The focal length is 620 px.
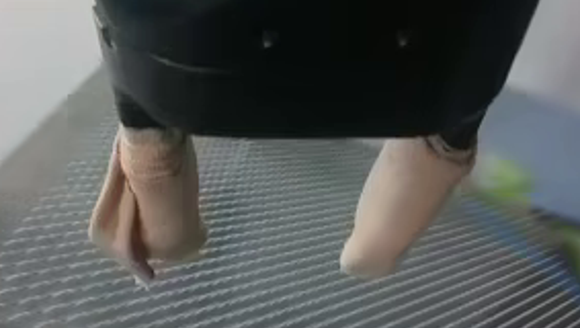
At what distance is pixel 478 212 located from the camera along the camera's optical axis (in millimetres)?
1039

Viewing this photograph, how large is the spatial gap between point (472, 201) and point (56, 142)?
68.5cm

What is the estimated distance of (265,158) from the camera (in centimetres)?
88.9

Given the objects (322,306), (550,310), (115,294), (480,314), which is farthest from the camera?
(550,310)

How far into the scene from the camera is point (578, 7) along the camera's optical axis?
153.8cm

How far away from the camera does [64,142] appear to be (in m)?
0.703

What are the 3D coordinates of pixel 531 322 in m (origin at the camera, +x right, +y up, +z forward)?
(0.300, -0.198, 0.791)

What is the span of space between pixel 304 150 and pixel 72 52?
2.742 ft

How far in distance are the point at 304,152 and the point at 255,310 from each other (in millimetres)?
412

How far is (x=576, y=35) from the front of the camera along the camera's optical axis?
1.568 metres

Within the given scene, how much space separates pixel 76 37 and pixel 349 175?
2.929ft

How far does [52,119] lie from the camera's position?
0.737 m

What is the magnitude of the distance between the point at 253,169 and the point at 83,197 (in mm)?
272

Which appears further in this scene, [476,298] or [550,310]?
[550,310]

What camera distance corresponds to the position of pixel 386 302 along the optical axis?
696mm

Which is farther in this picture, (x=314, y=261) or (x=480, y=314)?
(x=480, y=314)

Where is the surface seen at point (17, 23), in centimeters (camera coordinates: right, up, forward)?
(-66.3, 34.2, 149.9)

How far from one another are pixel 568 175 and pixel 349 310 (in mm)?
804

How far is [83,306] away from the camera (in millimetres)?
500

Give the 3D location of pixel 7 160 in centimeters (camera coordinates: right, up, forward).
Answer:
(-29.2, 0.3, 62.8)

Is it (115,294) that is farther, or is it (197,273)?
(197,273)

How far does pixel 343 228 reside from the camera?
0.801 m

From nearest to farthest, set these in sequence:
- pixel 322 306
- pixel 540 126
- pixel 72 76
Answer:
pixel 322 306, pixel 540 126, pixel 72 76
